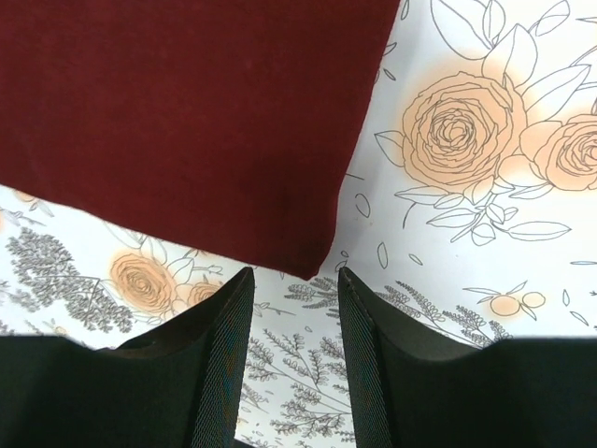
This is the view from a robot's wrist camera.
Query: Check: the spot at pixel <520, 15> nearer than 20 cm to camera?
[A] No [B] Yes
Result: [B]
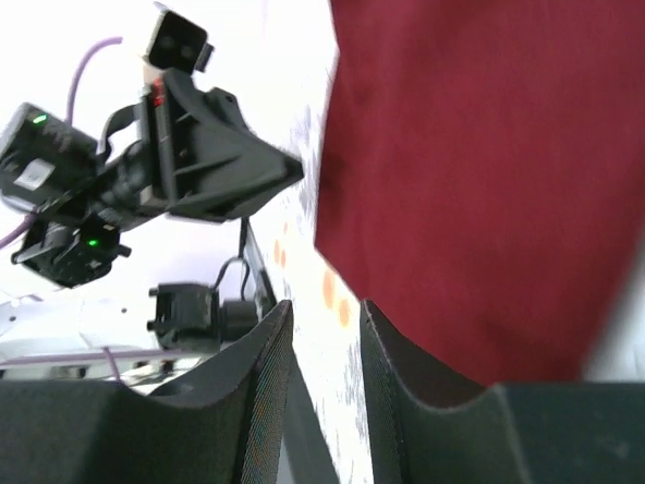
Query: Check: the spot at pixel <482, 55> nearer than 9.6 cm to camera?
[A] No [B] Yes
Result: [A]
